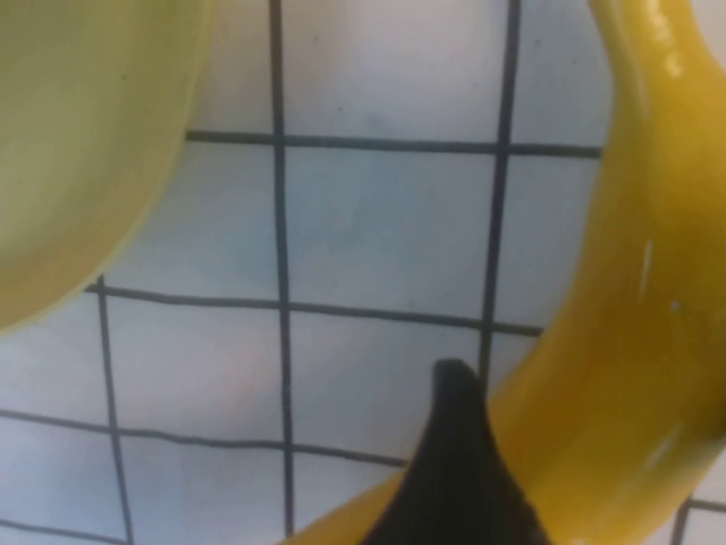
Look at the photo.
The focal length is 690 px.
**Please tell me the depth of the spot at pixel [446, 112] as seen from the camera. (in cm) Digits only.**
15.7

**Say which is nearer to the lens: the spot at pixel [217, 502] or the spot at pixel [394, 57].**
spot at pixel [394, 57]

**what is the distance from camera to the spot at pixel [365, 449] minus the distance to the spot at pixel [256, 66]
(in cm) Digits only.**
2.7

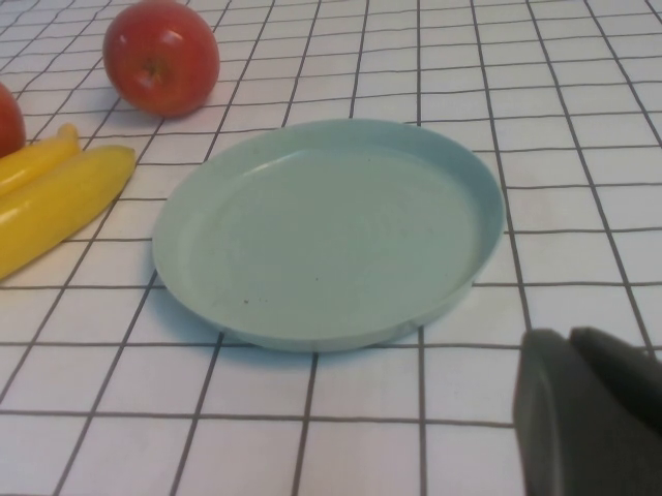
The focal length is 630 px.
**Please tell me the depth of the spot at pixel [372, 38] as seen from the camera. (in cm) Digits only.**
55.6

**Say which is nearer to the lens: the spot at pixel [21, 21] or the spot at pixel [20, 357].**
spot at pixel [20, 357]

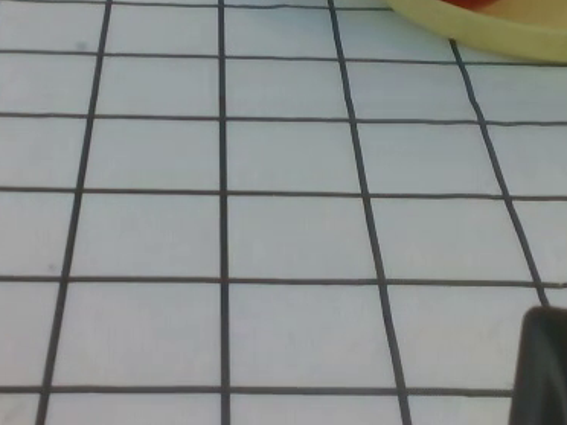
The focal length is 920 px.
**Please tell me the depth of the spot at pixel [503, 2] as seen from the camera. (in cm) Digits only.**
39.7

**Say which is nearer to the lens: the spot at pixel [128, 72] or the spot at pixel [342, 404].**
spot at pixel [342, 404]

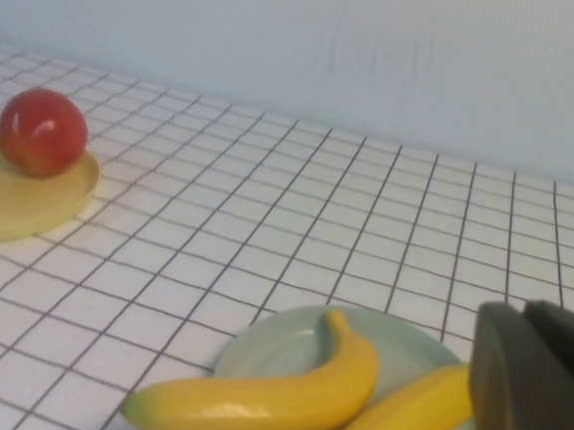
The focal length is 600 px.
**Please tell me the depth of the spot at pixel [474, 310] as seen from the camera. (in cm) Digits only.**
53.2

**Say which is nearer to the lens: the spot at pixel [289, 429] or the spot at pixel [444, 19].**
spot at pixel [289, 429]

